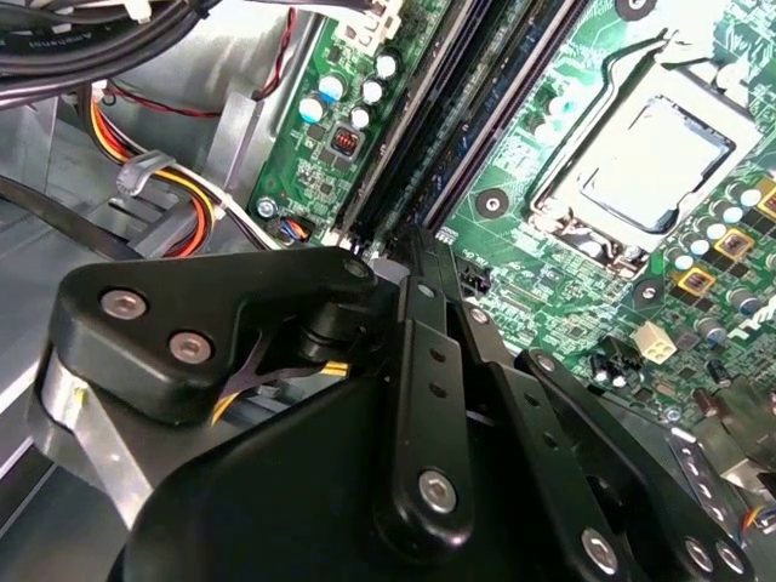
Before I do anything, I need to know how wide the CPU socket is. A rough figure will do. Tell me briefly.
The estimated width of the CPU socket is 0.05 meters.
